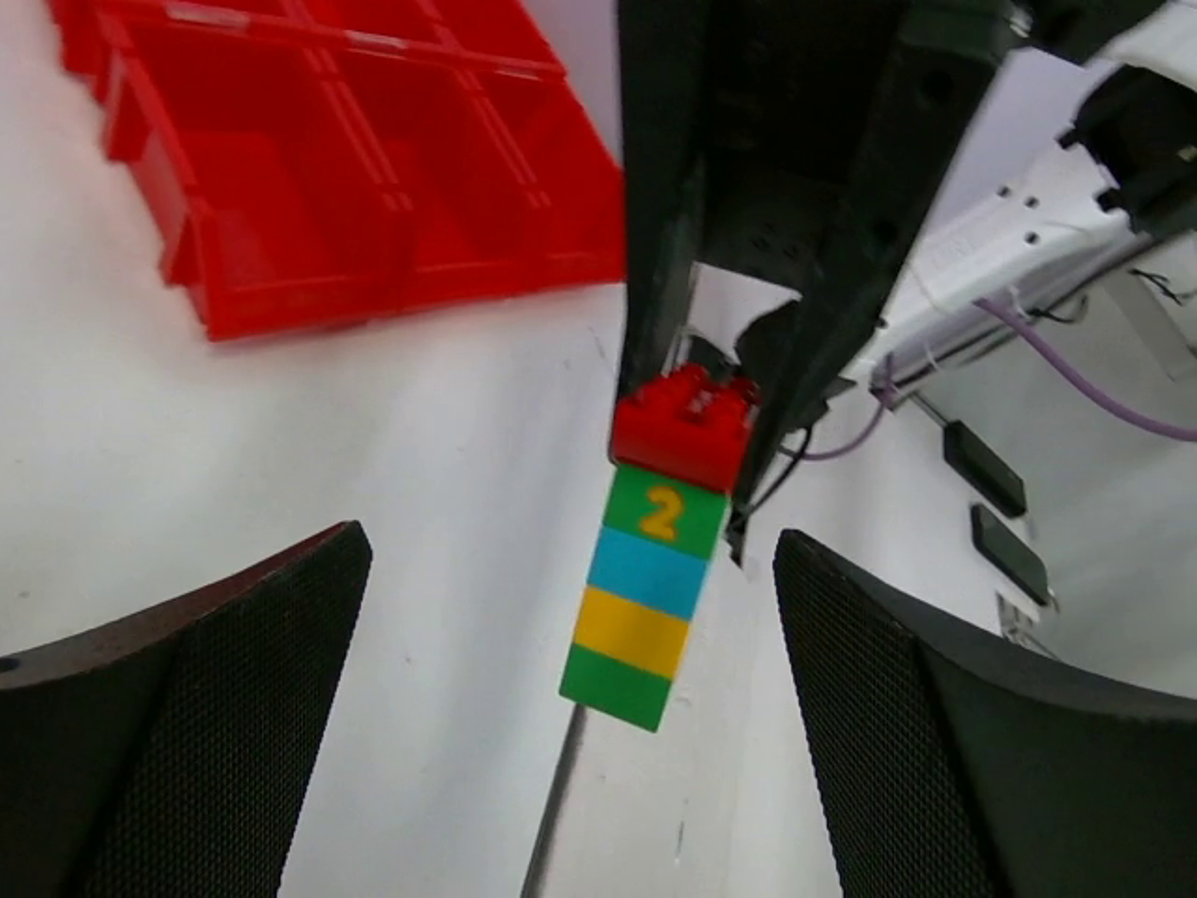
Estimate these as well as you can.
Does the red brick at column 683, row 427 have a width larger than 6 cm? Yes or no?
Answer:
No
Could you estimate how far the red brick at column 683, row 427 is from the camera? Give it in cm.
Answer:
18.4 cm
